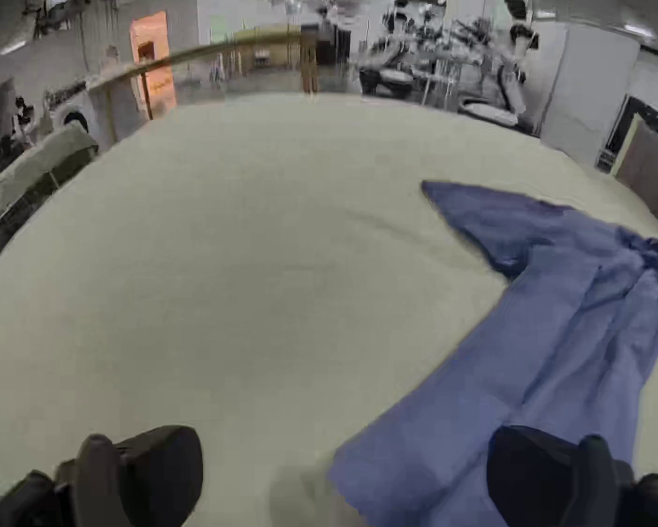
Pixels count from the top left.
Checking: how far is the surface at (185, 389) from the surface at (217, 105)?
Estimated: 0.843 m.
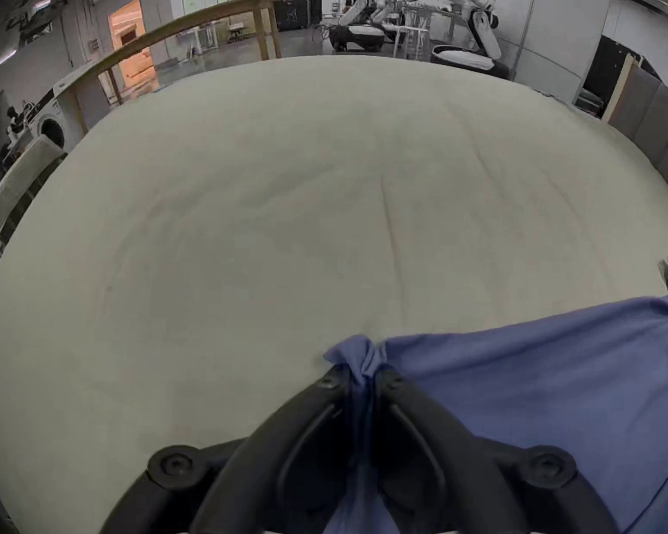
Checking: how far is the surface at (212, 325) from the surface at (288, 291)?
Estimated: 0.048 m.
